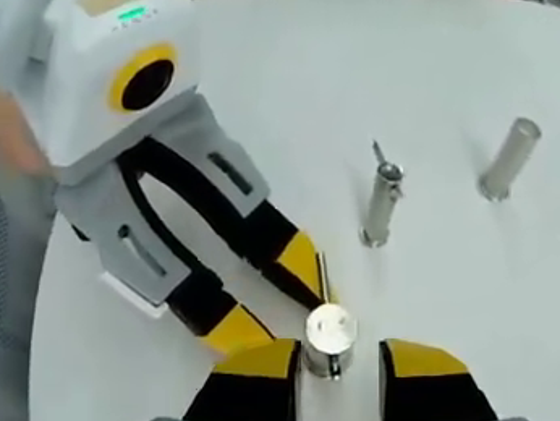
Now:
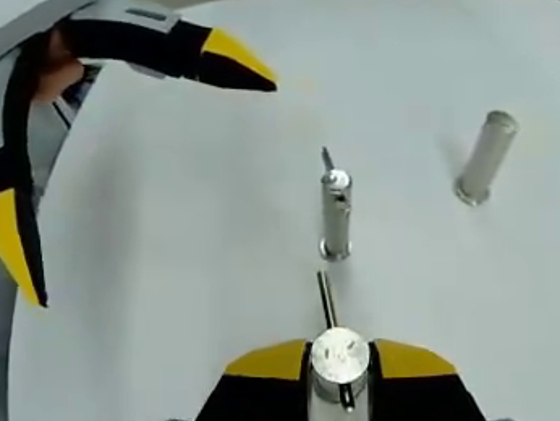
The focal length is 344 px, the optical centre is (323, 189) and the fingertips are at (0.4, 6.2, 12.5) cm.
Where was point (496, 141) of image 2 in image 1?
[521, 145]
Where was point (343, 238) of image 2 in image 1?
[384, 226]
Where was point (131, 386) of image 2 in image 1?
[148, 370]
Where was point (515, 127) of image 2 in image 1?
[538, 134]
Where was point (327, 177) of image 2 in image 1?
[383, 167]
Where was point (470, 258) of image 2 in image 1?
[491, 250]
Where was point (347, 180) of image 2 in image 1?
[399, 171]
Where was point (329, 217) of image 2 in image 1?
[375, 205]
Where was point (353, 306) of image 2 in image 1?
[386, 290]
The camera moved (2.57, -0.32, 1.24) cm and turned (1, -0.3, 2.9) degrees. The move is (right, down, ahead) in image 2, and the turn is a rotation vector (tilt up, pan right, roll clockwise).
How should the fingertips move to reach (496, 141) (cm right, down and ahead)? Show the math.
In image 1: (521, 145)
Lens distortion: too large to triangulate
Depth: about 17.4 cm
Right of the camera: about 9.7 cm
Down from the camera: about -2.7 cm
Offset = (right, down, depth) - fingertips = (9.7, -2.7, 17.4) - (0.4, 6.2, 12.5) = (9.3, -8.9, 4.9) cm
Would the fingertips close on that exact spot? no
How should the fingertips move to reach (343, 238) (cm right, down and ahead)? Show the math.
In image 1: (384, 226)
Lens distortion: small
Corrected for the turn = (384, 226) rotated by (-1, 0.3, -2.9) degrees = (388, 229)
Parallax in x = 388 - 343 = 45 px
Pixels from centre = 388 - 323 = 65 px
Depth = (focal length * move right - pixels from centre * move ahead) / parallax = (344 * 2.57 - 65 * 1.24) / 45 = (884.08 - 80.6) / 45 = 803.48 / 45 = 17.9 cm
Right of the camera = (x - centre x) * depth / focal length = (343 - 323) * 17.9 / 344 = 1.0 cm
Down from the camera = (y - centre y) * depth / focal length = (238 - 189) * 17.9 / 344 = 2.5 cm
Offset = (right, down, depth) - fingertips = (1.0, 2.5, 17.9) - (0.4, 6.2, 12.5) = (0.6, -3.7, 5.4) cm
Would the fingertips close on that exact spot? no
